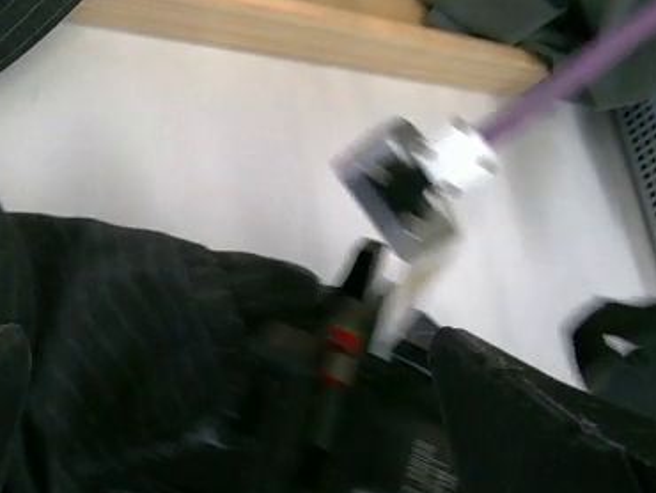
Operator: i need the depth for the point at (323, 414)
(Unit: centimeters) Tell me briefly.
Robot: Looking through the camera, the point at (323, 414) is about 21.8 centimeters away.
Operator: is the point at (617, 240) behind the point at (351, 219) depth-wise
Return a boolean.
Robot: True
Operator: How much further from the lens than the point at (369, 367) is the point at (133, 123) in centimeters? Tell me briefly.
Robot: The difference in camera distance, the point at (133, 123) minus the point at (369, 367), is 22.9 centimeters.
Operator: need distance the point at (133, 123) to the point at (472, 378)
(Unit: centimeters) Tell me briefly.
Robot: The straight-line distance between the point at (133, 123) and the point at (472, 378) is 38.5 centimeters.
